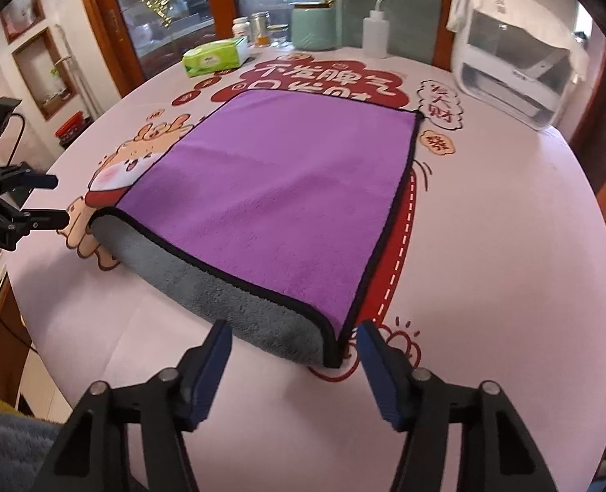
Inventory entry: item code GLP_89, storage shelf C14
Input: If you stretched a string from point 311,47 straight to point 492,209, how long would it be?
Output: about 55.1 centimetres
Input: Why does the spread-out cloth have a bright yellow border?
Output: The border of the cloth isn't yellow; it's black.
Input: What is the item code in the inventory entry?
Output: The item code is GLP_89.
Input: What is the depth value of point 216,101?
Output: about 36.8 centimetres
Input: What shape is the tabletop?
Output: The tabletop is rounded, with a curved edge.
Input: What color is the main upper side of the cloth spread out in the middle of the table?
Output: The main upper side of the cloth is purple.
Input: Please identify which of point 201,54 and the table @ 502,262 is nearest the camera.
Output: the table @ 502,262
